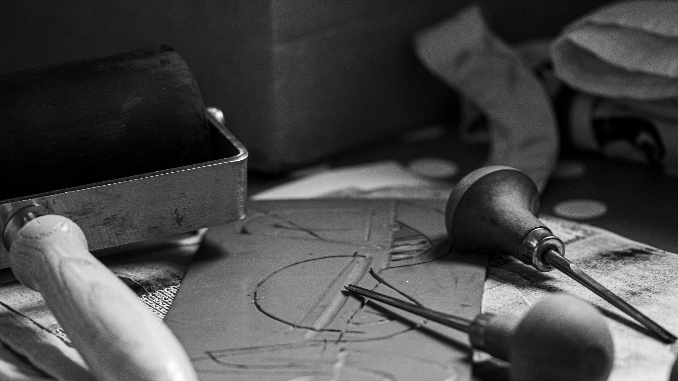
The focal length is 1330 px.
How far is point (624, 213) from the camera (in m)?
0.68
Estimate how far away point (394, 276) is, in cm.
58.5
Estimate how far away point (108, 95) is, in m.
0.60
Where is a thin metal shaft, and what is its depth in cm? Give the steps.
Pixel: (605, 293)
Endpoints: (544, 253), (675, 340)
Span in pixels = sqrt((675 - 544)^2 + (340 - 253)^2) = 157 px
Real span ≈ 6.6 cm
Distance from the camera = focal length * real span / span in pixels = 1330 * 6.6 / 157 = 55.9 cm
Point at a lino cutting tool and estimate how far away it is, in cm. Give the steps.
Pixel: (535, 345)
Endpoints: (345, 287), (610, 367)
Span in pixels = sqrt((610 - 345)^2 + (367 - 287)^2) = 277 px
Real span ≈ 10.0 cm
Distance from the camera = focal length * real span / span in pixels = 1330 * 10.0 / 277 = 48.0 cm
